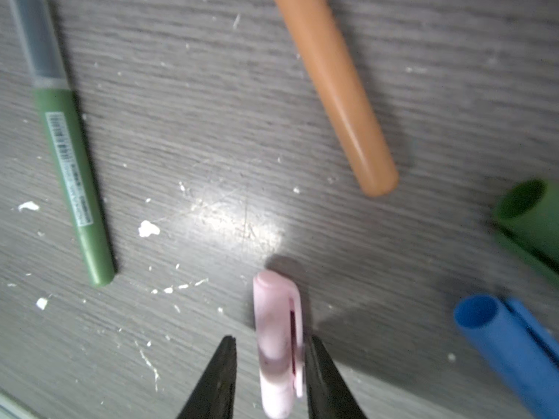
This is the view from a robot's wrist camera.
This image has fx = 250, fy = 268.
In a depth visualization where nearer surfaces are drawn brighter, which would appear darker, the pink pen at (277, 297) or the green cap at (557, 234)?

the pink pen

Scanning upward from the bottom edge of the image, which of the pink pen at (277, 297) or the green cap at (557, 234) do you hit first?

the pink pen

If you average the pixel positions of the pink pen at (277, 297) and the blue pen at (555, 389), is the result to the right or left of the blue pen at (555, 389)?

left

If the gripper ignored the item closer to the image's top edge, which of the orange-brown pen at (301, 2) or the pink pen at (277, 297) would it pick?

the pink pen

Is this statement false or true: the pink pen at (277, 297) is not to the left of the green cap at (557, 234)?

false

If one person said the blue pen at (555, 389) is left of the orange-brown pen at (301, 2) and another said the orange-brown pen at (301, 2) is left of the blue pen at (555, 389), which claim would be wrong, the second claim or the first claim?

the first claim

